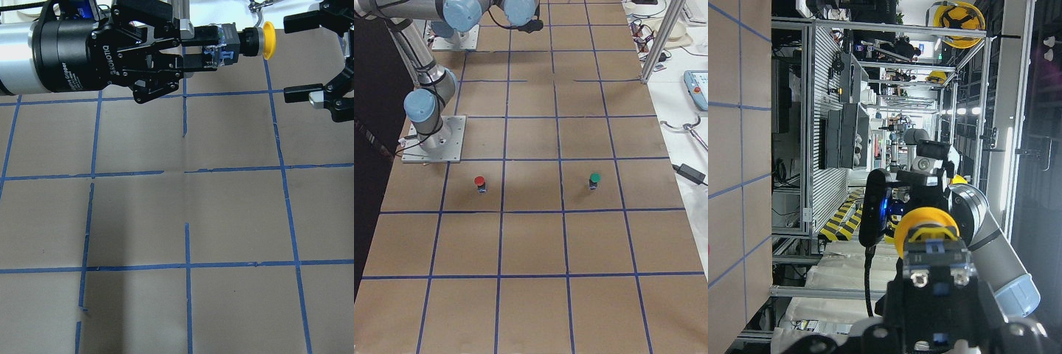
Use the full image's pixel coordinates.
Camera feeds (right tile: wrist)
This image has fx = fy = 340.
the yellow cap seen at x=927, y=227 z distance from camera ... 0.2 m
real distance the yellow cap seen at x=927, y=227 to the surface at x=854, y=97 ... 2.7 m
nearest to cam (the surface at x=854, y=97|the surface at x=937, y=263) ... the surface at x=937, y=263
